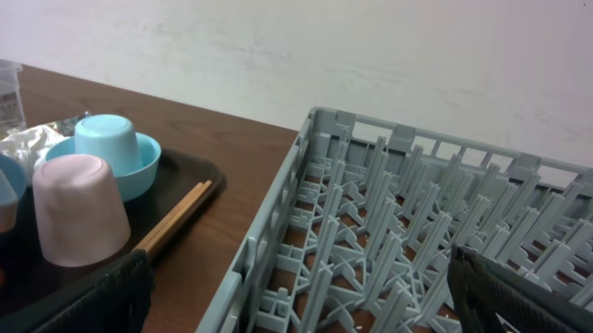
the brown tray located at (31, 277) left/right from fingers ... left 22.4 centimetres
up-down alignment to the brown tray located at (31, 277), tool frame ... down 12.2 centimetres
